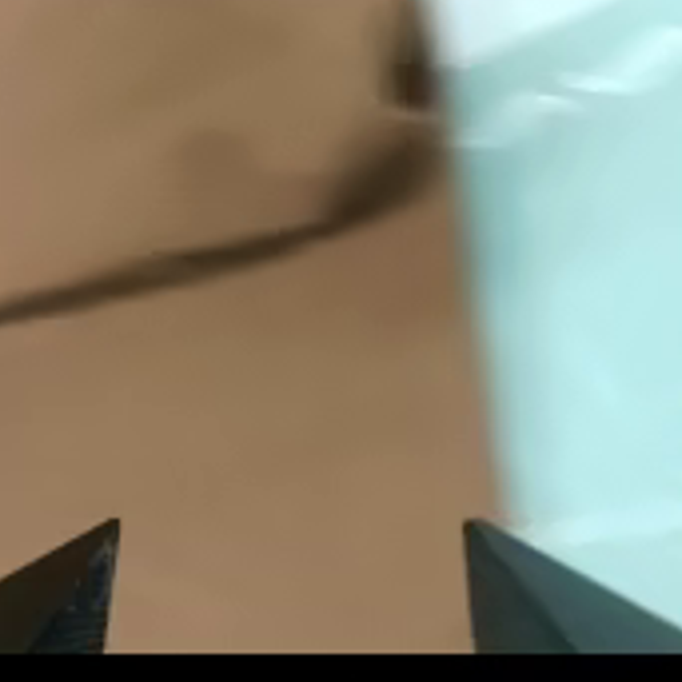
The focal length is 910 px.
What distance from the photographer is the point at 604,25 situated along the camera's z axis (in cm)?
24.5

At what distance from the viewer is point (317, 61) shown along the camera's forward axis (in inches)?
11.21

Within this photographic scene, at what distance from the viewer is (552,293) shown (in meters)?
0.259

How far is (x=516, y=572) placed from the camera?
0.167 m

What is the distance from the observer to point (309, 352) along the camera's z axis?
0.979 ft

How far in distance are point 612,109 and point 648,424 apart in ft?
0.276

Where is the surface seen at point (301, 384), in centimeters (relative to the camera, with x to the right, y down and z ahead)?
(-1.3, 1.4, 30.1)

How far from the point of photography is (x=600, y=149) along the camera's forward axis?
0.815ft

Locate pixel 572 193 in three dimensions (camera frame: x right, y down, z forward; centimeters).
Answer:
(6.2, -4.0, 25.3)

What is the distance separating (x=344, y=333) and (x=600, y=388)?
0.263 ft

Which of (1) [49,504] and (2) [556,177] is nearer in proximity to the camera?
(2) [556,177]

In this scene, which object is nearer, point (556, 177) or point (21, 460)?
point (556, 177)

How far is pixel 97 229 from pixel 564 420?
17.9cm

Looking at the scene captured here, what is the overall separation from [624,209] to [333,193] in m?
0.087

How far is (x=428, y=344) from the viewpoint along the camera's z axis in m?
0.279

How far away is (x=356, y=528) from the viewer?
0.297 metres

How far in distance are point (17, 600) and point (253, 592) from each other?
0.175m

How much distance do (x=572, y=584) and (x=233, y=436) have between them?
170mm

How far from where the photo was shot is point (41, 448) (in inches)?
13.90

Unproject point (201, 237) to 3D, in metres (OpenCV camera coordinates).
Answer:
(-0.048, -0.036, 0.312)

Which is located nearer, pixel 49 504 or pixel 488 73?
pixel 488 73
